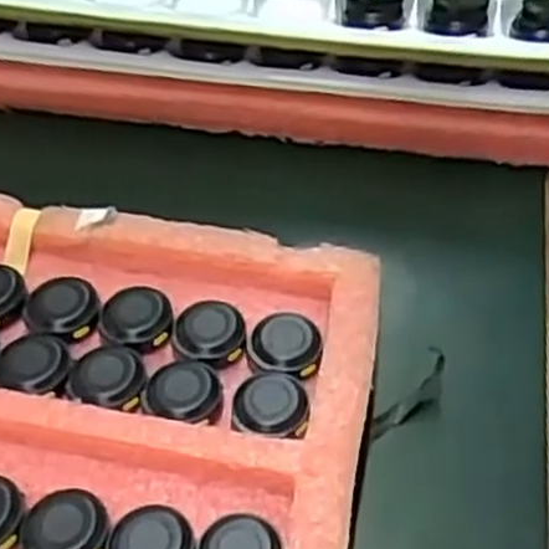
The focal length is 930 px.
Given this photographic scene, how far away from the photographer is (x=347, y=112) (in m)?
0.465

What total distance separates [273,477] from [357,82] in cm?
21.0

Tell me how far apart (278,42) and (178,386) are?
0.595 feet

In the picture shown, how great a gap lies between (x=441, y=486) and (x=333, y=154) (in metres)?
0.190

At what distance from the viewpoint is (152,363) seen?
383mm

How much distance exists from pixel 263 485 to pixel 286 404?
0.031 meters

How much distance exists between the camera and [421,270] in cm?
45.3

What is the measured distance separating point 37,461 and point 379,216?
8.17 inches

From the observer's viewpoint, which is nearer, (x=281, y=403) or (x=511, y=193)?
(x=281, y=403)

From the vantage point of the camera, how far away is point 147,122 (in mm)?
496

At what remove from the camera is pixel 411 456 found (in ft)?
1.230

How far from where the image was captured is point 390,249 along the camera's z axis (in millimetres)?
461

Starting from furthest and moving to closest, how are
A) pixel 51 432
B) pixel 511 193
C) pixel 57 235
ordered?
pixel 511 193 > pixel 57 235 > pixel 51 432

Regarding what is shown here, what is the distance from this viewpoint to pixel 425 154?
0.477 meters

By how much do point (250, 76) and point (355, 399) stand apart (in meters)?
0.190

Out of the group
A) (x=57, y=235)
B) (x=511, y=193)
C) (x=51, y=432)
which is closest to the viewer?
(x=51, y=432)

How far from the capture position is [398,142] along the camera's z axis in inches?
18.60

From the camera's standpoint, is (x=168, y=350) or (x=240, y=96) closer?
(x=168, y=350)

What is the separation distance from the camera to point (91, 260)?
41.9 centimetres

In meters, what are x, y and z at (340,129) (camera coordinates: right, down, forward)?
(0.034, -0.075, 0.472)

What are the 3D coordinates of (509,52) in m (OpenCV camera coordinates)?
(0.113, -0.107, 0.435)

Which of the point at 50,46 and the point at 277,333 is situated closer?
the point at 277,333

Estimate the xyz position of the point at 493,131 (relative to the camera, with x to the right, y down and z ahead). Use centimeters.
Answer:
(11.1, -7.2, 45.9)
